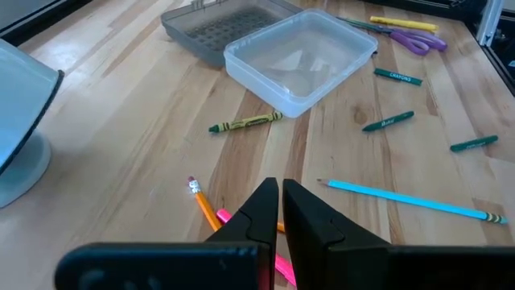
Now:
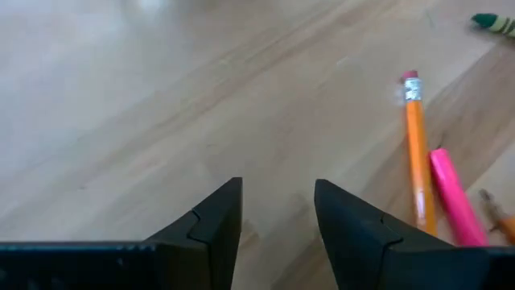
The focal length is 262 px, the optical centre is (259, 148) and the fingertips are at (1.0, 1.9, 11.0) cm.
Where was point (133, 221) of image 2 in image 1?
out of view
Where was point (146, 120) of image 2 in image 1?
out of view
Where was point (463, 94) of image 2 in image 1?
[222, 172]
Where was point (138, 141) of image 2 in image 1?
out of view
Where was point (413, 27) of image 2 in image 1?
[181, 151]
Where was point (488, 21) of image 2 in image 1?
[216, 129]
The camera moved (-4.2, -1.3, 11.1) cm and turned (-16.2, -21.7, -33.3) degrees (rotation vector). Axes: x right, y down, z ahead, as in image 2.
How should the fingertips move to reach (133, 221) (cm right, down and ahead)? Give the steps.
Same point in image 1: out of view, so can't triangulate
Estimated depth ≈ 11.1 cm
Right of the camera = (x - centre x) * depth / focal length = (133 - 259) * 11.1 / 262 = -5.3 cm
Down from the camera = (y - centre y) * depth / focal length = (221 - 148) * 11.1 / 262 = 3.1 cm
Offset = (right, down, depth) - fingertips = (-5.3, 3.1, 11.1) - (1.0, 1.9, 11.0) = (-6.3, 1.2, 0.1) cm
Between the fingers? no
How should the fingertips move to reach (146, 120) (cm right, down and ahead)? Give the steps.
Same point in image 1: out of view, so can't triangulate
Estimated depth ≈ 12.5 cm
Right of the camera = (x - centre x) * depth / focal length = (146 - 259) * 12.5 / 262 = -5.4 cm
Down from the camera = (y - centre y) * depth / focal length = (120 - 148) * 12.5 / 262 = -1.3 cm
Offset = (right, down, depth) - fingertips = (-5.4, -1.3, 12.5) - (1.0, 1.9, 11.0) = (-6.4, -3.2, 1.5) cm
Between the fingers? no
